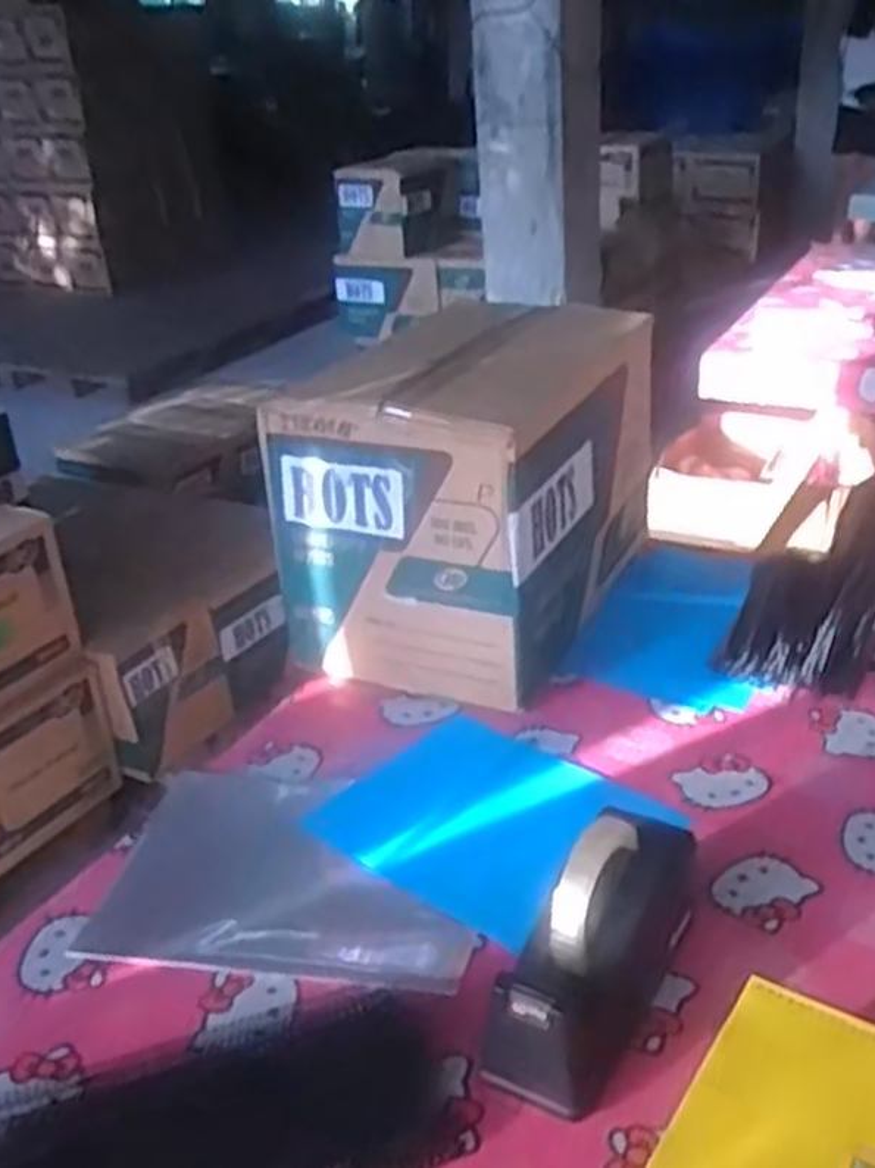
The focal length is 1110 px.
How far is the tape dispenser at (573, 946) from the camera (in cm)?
76.3
